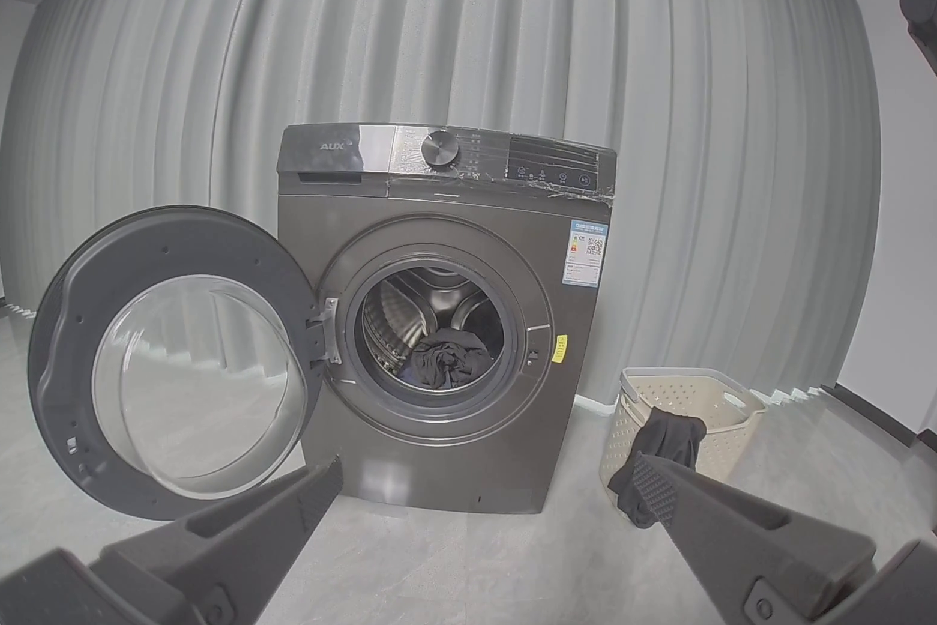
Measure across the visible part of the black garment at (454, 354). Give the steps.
True size: about 17.8 cm
Opposite edges: (413, 378), (480, 341)
Size in pixels = sqrt((480 - 413)^2 + (378 - 341)^2) = 77 px
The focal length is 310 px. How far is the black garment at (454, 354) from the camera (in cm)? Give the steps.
Distance from the camera = focal length * true size / size in pixels = 310 * 17.8 / 77 = 71.7 cm
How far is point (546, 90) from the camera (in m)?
0.88
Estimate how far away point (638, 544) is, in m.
0.61
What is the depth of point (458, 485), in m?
0.66
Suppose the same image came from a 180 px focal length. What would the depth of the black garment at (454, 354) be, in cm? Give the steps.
Distance from the camera = focal length * true size / size in pixels = 180 * 17.8 / 77 = 41.6 cm
